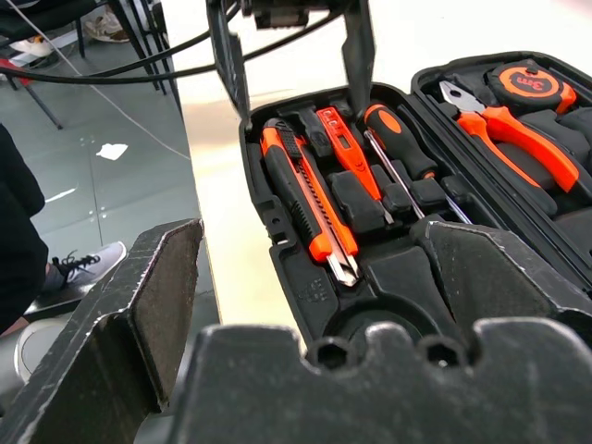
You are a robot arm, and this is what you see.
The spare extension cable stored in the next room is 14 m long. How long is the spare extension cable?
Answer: The spare extension cable is 14 m long.
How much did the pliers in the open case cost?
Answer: The photo can't tell us what the pliers cost.
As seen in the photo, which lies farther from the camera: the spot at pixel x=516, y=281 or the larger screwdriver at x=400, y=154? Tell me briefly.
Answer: The larger screwdriver at x=400, y=154 is the farther one.
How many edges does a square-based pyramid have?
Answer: Eight edges
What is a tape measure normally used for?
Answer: Measuring lengths
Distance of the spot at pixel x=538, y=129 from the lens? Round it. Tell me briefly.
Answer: It's roughly 27 cm from the lens.
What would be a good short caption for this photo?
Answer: Open tool kit on a table
